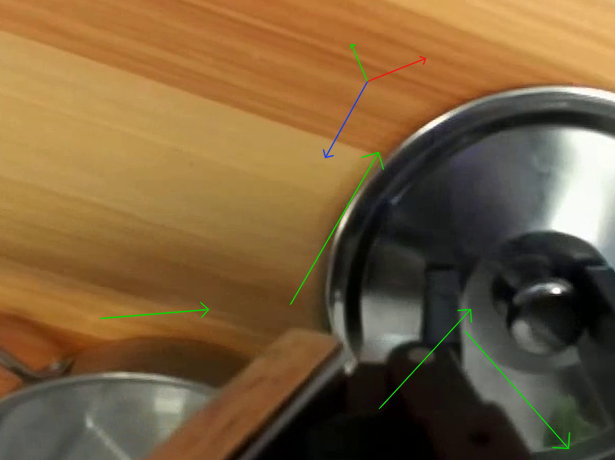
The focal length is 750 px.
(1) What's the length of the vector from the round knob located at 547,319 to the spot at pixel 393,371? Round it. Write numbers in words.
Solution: Five centimetres
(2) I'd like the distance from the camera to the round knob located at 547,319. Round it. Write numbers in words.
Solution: Fifteen centimetres
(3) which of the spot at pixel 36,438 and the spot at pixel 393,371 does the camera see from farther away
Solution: The spot at pixel 36,438
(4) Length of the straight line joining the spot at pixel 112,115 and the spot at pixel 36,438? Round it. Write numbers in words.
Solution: Eight centimetres
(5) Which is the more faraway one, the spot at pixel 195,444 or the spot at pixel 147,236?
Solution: The spot at pixel 147,236
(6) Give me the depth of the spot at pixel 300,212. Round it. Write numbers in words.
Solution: Seventeen centimetres
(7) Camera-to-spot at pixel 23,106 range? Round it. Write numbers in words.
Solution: Sixteen centimetres
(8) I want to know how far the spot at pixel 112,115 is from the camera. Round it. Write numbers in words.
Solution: Sixteen centimetres
